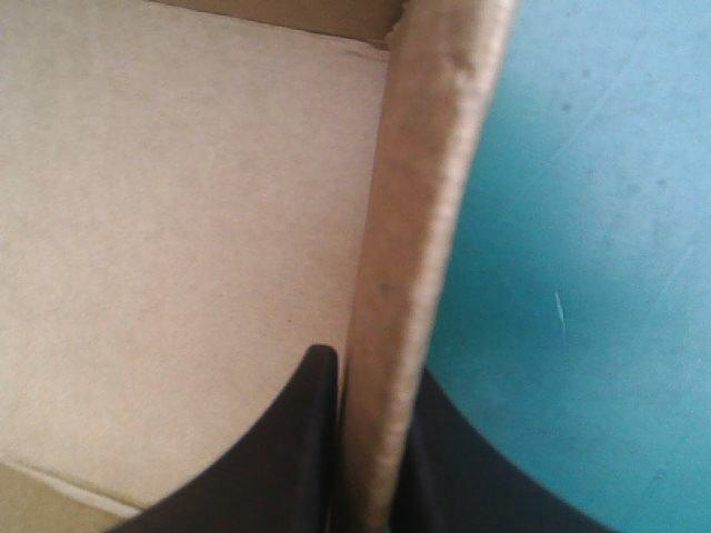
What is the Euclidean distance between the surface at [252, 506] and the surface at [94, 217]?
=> 13.9 cm.
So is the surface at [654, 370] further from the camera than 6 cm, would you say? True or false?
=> True.
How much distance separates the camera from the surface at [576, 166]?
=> 14.6 cm.
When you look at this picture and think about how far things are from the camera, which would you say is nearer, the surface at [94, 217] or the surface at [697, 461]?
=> The surface at [697, 461].
